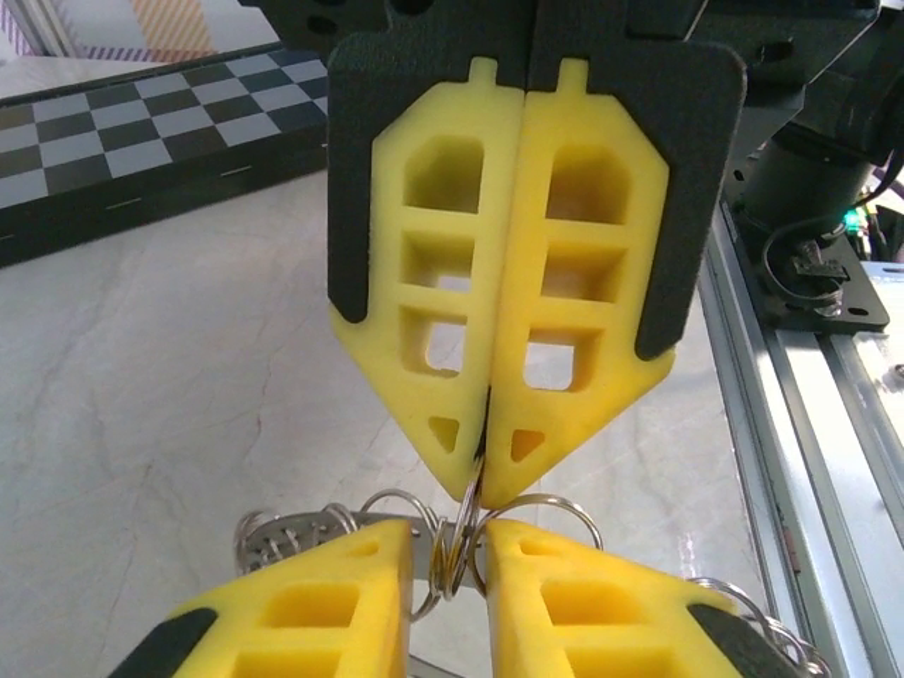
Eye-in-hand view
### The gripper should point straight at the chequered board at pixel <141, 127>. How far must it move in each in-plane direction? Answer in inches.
9.1 in left, 1.4 in up.

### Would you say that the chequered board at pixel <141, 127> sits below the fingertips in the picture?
No.

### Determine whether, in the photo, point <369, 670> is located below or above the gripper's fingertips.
Below.

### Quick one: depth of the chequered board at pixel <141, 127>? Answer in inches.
Approx. 16.5 in.

